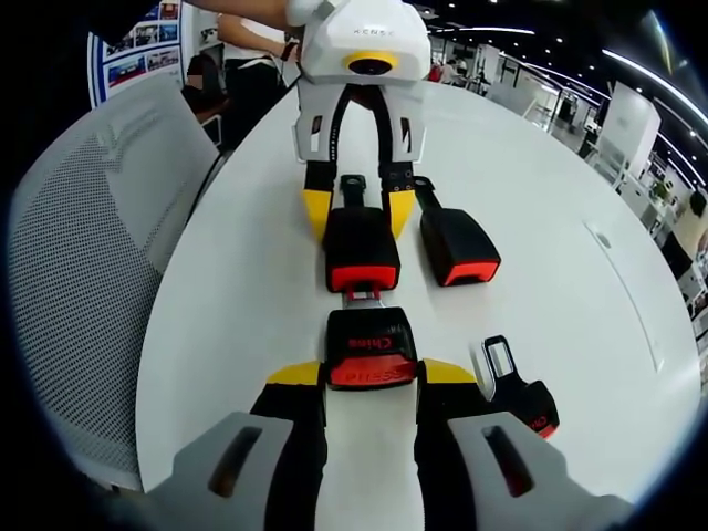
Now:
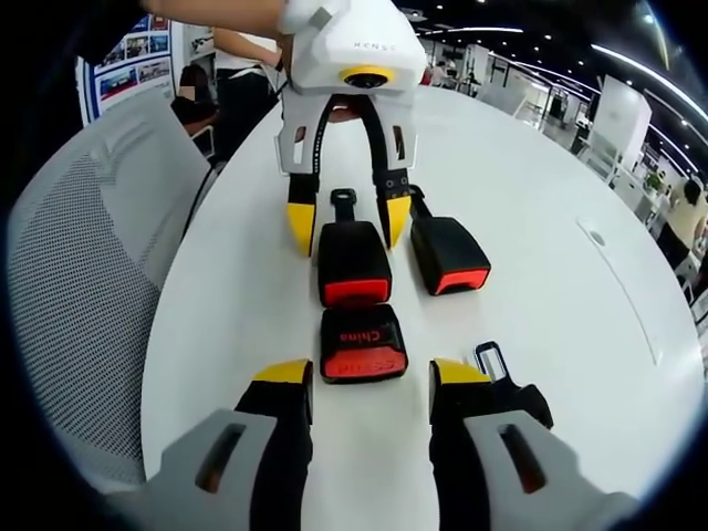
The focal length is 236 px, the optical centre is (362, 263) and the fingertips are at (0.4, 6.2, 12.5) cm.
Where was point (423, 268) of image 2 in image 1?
[432, 258]
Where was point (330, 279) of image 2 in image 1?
[337, 264]
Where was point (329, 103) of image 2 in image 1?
[343, 94]
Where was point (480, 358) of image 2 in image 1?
[488, 352]
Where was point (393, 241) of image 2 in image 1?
[396, 233]
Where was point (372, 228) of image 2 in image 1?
[381, 215]
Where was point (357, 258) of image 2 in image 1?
[366, 244]
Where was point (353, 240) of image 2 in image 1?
[362, 226]
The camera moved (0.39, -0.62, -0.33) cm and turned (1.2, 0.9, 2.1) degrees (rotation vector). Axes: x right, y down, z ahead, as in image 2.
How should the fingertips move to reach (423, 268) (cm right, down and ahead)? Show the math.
Match in image 1: (432, 258)
Lens distortion: small
Corrected for the turn = (432, 258) rotated by (-1.2, -0.9, -2.1) degrees = (428, 260)
Shift in y = 260 - 268 = -8 px, too small to triangulate
Depth by eye ≈ 18.6 cm
Right of the camera = (x - centre x) * depth / focal length = (423 - 362) * 18.6 / 236 = 4.8 cm
Down from the camera = (y - centre y) * depth / focal length = (268 - 263) * 18.6 / 236 = 0.4 cm
Offset = (right, down, depth) - fingertips = (4.8, 0.4, 18.6) - (0.4, 6.2, 12.5) = (4.4, -5.8, 6.1) cm
Would the fingertips close on that exact spot? no
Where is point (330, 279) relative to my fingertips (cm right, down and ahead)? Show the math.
Match in image 1: (337, 264)
Lens distortion: small
Corrected for the turn = (337, 264) rotated by (-1.2, -0.9, -2.1) degrees = (333, 270)
Shift in y = 270 - 279 = -9 px, too small to triangulate
Depth by eye ≈ 14.9 cm
Right of the camera = (x - centre x) * depth / focal length = (330 - 362) * 14.9 / 236 = -2.0 cm
Down from the camera = (y - centre y) * depth / focal length = (279 - 263) * 14.9 / 236 = 1.0 cm
Offset = (right, down, depth) - fingertips = (-2.0, 1.0, 14.9) - (0.4, 6.2, 12.5) = (-2.4, -5.2, 2.4) cm
Would the fingertips close on that exact spot? no
